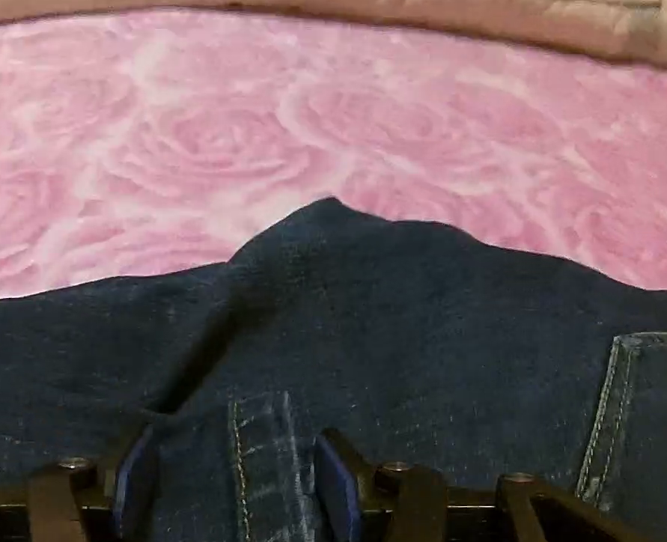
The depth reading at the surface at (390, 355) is 169 mm.
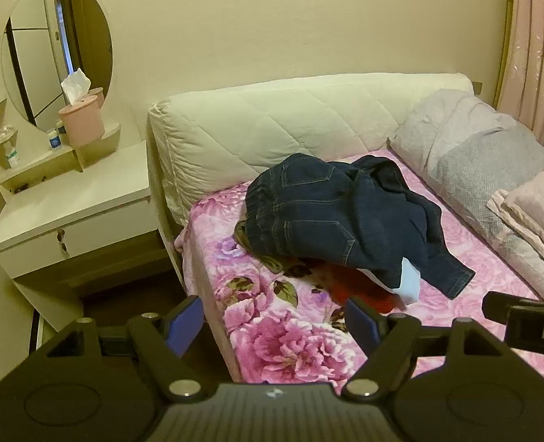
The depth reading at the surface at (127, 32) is 745 mm.
